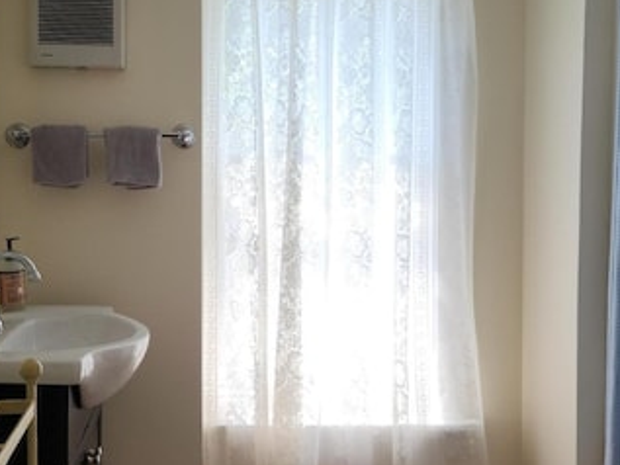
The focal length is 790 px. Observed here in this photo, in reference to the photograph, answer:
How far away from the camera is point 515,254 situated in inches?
109

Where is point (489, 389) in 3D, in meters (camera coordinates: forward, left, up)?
(2.77, -0.60, -0.53)

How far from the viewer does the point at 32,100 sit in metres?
2.38

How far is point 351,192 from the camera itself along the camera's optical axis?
2552mm

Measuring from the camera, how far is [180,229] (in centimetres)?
245

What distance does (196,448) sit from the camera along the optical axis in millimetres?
2472

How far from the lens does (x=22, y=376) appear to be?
1386mm

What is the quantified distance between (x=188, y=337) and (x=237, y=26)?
1.00 metres

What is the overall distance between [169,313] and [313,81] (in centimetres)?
87

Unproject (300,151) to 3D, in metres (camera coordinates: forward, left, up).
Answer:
(2.48, 0.03, 0.26)

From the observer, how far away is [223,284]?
252 centimetres

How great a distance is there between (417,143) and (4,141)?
4.28 feet

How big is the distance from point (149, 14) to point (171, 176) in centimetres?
51

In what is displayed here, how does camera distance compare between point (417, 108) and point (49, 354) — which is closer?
point (49, 354)

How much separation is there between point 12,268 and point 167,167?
22.1 inches

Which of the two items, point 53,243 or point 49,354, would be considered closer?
point 49,354

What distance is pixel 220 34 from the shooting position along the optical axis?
2479 mm

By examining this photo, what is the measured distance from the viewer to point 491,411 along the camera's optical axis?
9.13ft

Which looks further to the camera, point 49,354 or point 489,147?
point 489,147

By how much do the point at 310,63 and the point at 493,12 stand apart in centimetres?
67

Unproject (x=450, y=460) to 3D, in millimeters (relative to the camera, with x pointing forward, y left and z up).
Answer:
(2658, -450, -740)
